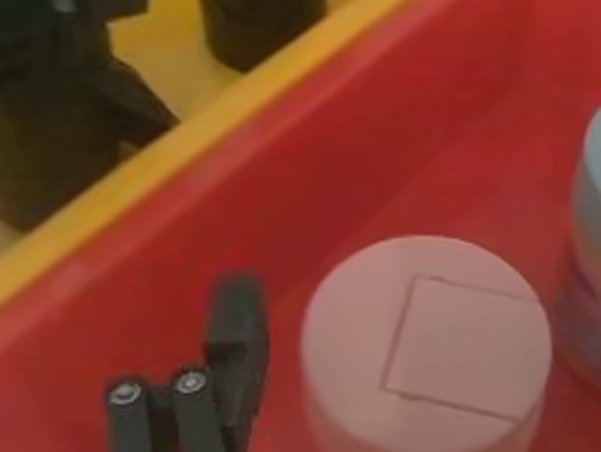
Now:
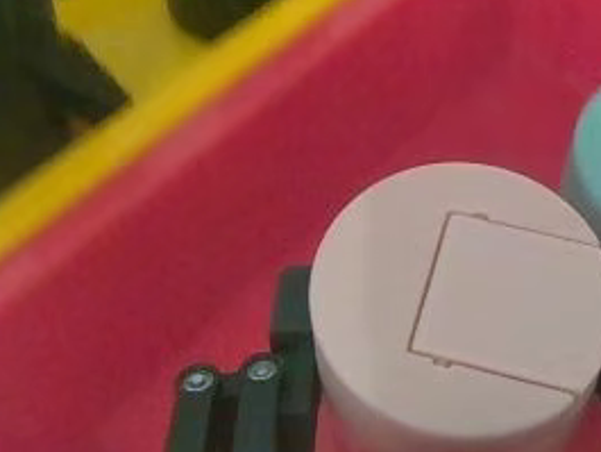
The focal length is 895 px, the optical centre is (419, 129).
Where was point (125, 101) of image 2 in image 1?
[171, 121]
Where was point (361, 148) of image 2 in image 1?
[388, 163]
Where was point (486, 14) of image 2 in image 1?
[501, 40]
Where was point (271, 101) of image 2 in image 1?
[307, 114]
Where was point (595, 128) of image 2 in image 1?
out of view
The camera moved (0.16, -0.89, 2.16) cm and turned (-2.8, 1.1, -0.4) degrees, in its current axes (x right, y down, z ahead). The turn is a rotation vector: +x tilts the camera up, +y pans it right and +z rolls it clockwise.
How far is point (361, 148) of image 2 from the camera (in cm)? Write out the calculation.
Match in image 1: (388, 163)
Lens distortion: small
With the camera's turn undone = (388, 163) rotated by (2.8, -1.1, 0.4) degrees = (371, 119)
Parallax in y = 119 - 148 = -29 px
Pixels from centre = 119 - 129 = -10 px
Depth = (focal length · move down - pixels from centre · move ahead) / parallax = (895 · (-0.89) - (-10) · 2.16) / (-29) = (-796.55 - (-21.6)) / (-29) = -774.95 / (-29) = 26.7 cm
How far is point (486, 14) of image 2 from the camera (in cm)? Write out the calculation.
Match in image 1: (501, 40)
Lens distortion: small
With the camera's turn undone = (501, 40) rotated by (2.8, -1.1, 0.4) degrees = (485, -4)
Parallax in y = -4 - 14 = -18 px
Pixels from centre = -4 - 129 = -133 px
Depth = (focal length · move down - pixels from centre · move ahead) / parallax = (895 · (-0.89) - (-133) · 2.16) / (-18) = (-796.55 - (-287.28)) / (-18) = -509.27 / (-18) = 28.3 cm
